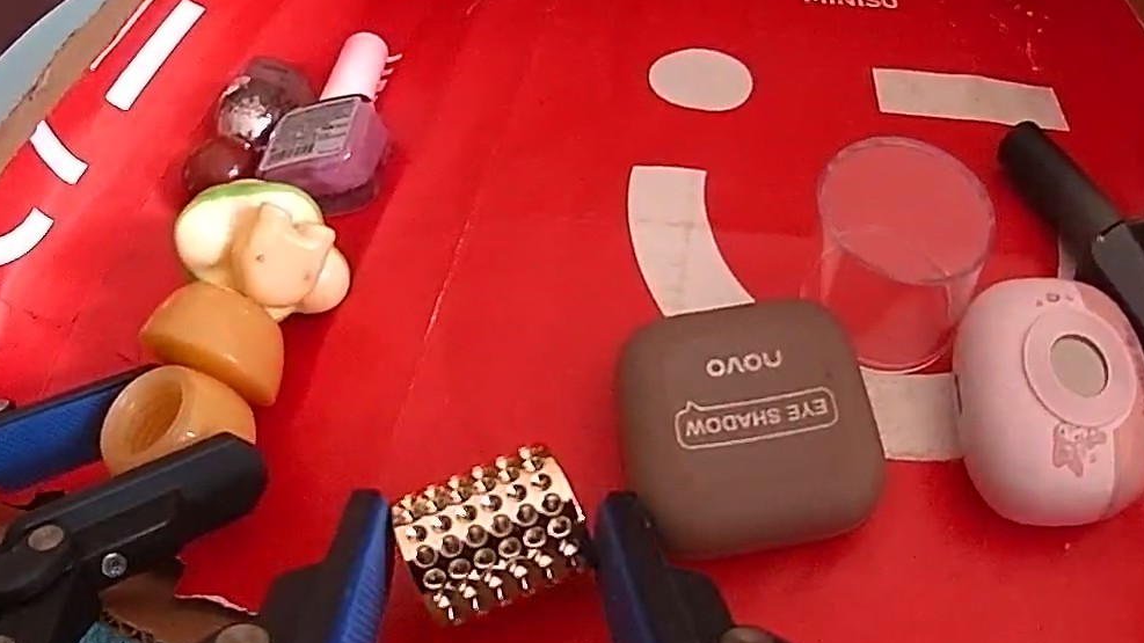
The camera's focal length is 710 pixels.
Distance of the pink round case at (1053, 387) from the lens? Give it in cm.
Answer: 9.9 cm.
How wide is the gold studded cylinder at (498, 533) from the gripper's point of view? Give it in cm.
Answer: 2.9 cm.
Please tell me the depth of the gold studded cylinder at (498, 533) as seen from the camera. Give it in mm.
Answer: 109 mm.
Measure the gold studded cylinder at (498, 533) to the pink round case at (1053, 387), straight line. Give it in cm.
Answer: 10.3 cm.
